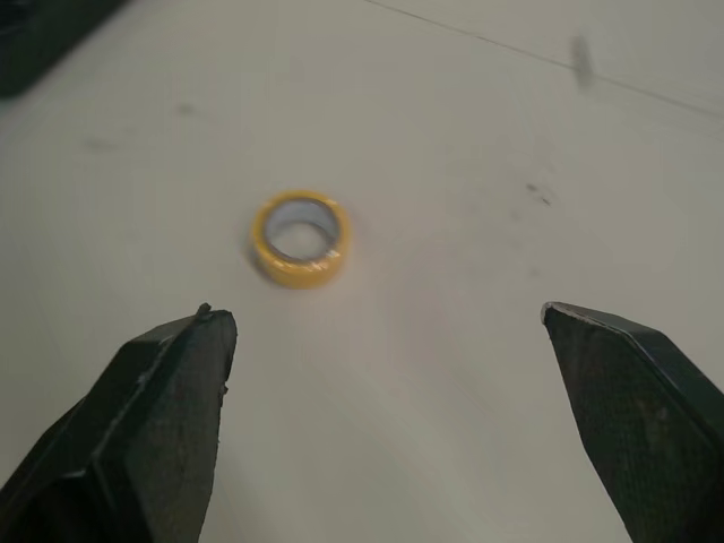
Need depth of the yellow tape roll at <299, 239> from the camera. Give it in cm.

22.8 cm

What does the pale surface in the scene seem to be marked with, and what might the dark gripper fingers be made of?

Smudges and scuffs; dark plastic, by the look of it

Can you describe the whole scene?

A roll of yellow tape lies on a pale, scuffed surface, left of centre. Two dark gripper fingers reach in from the lower left and lower right. A thin dark line crosses the surface at the upper right, and part of a dark object shows in the top left corner.

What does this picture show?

It shows a ring-shaped roll of yellow tape on a whitish surface, seen between the two dark fingers of a gripper.

